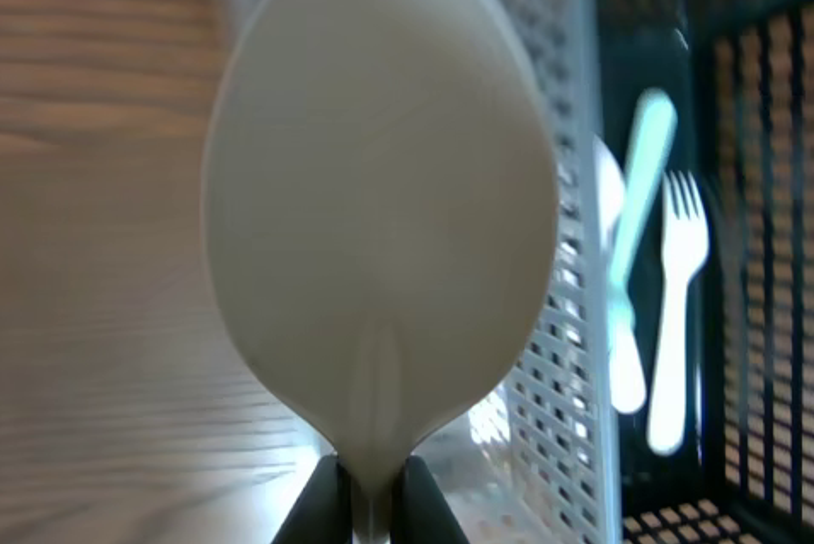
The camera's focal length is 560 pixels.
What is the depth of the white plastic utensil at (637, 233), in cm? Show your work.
Actual size ≈ 17.8 cm
Opposite edges: (618, 411), (654, 89)
Apparent size = √((654 - 618)² + (411 - 89)²) = 324 px
Distance = focal length × actual size / apparent size = 560 × 17.8 / 324 = 30.8 cm
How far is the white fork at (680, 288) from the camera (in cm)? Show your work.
Actual size ≈ 16.3 cm
Opposite edges: (670, 455), (688, 174)
Apparent size = √((688 - 670)² + (455 - 174)²) = 282 px
Distance = focal length × actual size / apparent size = 560 × 16.3 / 282 = 32.4 cm
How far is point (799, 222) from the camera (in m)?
0.254
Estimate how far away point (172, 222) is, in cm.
27.4
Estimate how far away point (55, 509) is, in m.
0.286
